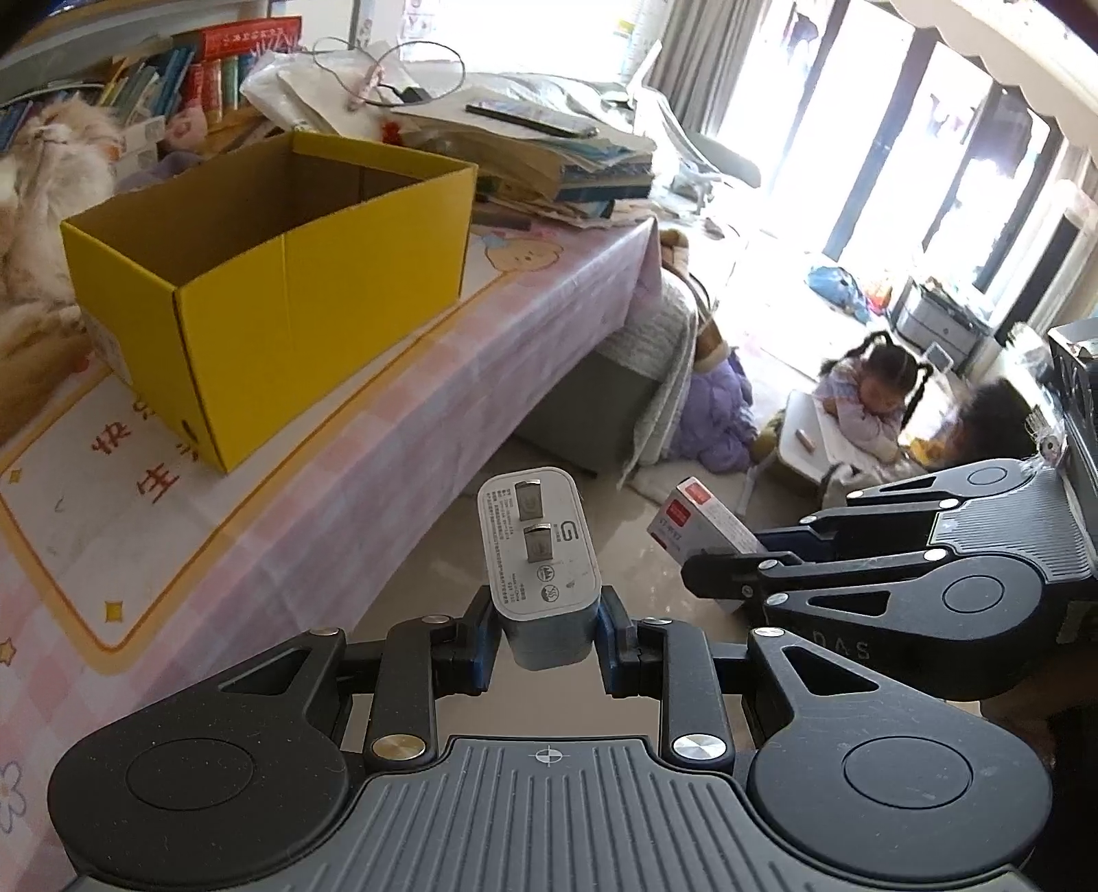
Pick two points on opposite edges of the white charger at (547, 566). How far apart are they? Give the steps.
Real size ≈ 2.5 cm
Opposite edges: (489, 579), (595, 557)
Apparent size = √((595 − 489)² + (579 − 557)²) = 108 px
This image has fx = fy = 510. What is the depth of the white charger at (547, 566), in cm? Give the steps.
Distance from the camera = focal length × real size / apparent size = 510 × 2.5 / 108 = 11.8 cm
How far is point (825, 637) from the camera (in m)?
0.12
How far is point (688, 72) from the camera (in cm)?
259.9
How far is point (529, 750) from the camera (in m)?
0.06
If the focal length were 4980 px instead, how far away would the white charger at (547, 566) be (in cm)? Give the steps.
Distance from the camera = focal length × real size / apparent size = 4980 × 2.5 / 108 = 115.3 cm
